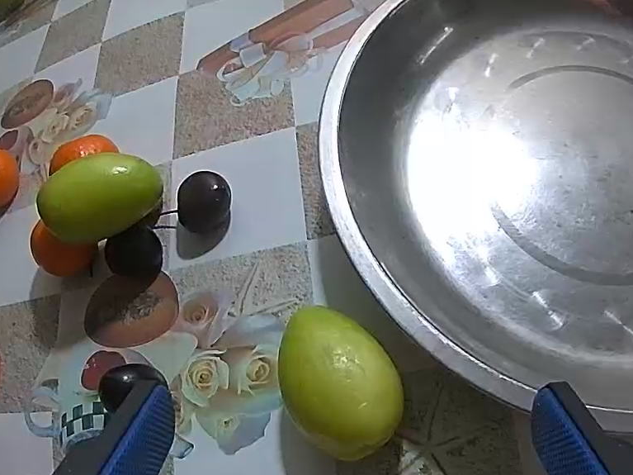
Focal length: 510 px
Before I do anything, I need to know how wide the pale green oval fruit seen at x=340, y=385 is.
49 mm
